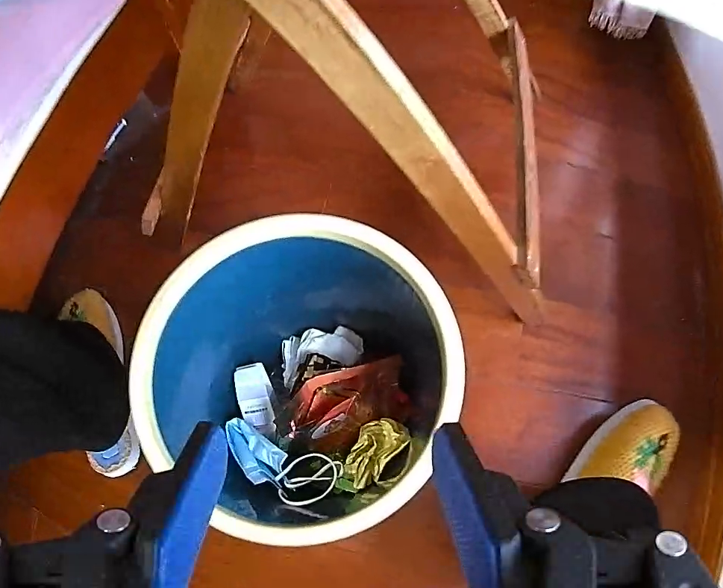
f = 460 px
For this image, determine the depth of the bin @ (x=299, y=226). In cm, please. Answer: approx. 35.2 cm
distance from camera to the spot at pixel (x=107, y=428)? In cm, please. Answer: approx. 48.8 cm
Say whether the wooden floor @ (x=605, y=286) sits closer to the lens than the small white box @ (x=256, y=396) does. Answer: no
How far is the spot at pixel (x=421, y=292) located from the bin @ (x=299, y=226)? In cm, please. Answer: approx. 10.6 cm
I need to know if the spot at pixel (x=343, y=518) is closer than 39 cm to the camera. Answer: yes
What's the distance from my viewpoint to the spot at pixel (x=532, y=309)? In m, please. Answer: approx. 0.524 m
